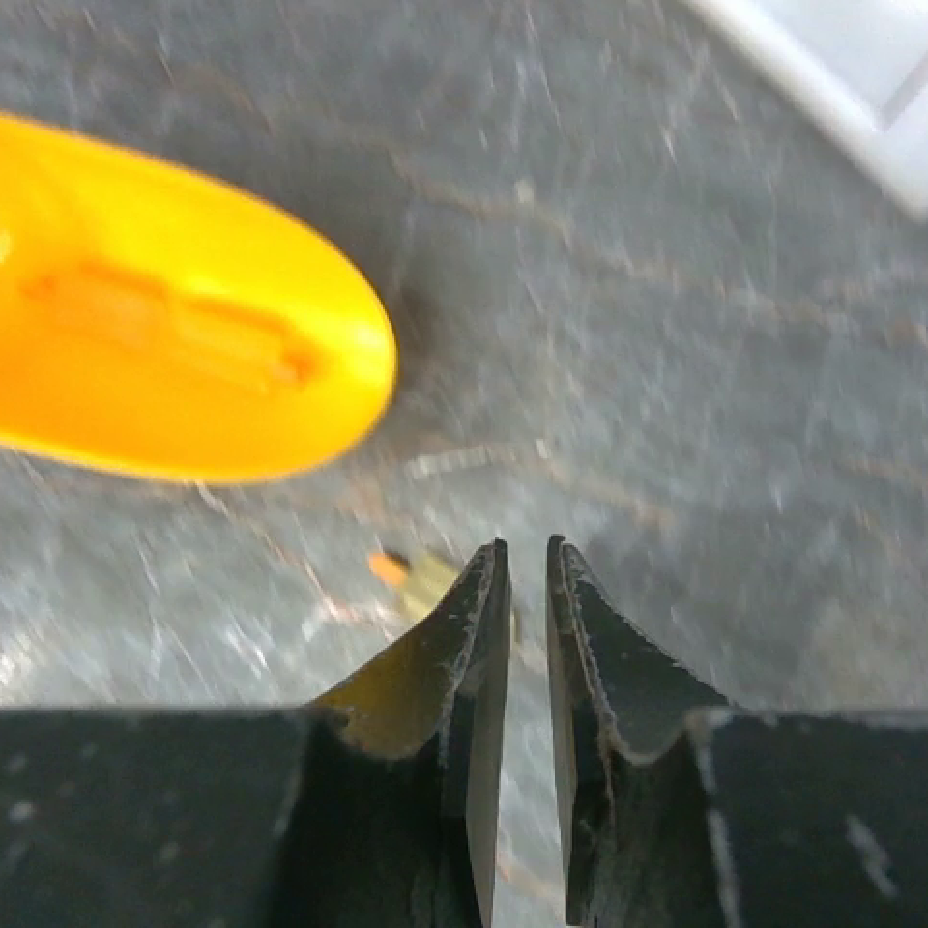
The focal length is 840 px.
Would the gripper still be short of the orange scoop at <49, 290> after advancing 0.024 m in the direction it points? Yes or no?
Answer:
Yes.
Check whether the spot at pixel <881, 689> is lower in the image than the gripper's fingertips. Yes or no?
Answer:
Yes.
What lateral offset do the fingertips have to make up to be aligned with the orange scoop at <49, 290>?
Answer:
10.1 cm left.
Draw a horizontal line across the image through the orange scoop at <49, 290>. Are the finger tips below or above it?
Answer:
Below.
